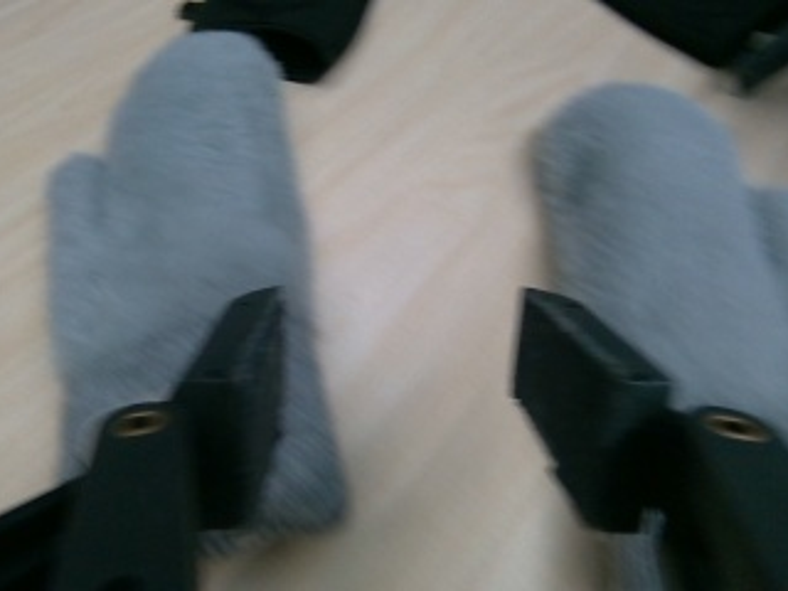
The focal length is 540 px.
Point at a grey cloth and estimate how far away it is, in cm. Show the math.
Location: (178, 230)
Opposite edges: (52, 316), (308, 278)
Size in the image = sqrt((308 - 52)^2 + (316 - 278)^2) = 259 px
Physical size: about 9.2 cm
Depth = focal length * physical size / size in the image = 540 * 9.2 / 259 = 19.2 cm
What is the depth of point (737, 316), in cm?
17.2
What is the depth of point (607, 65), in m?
0.290
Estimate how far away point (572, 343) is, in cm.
8.1
